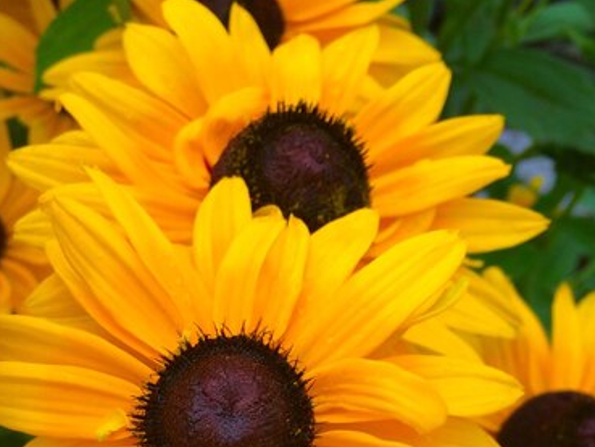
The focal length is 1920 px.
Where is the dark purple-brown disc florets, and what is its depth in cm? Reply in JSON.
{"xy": [226, 418], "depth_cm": 28.0}
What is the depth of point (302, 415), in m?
0.285
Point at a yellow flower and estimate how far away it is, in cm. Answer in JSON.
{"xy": [228, 373], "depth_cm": 28.3}
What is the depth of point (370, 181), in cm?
32.0
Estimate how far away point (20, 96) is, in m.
0.385
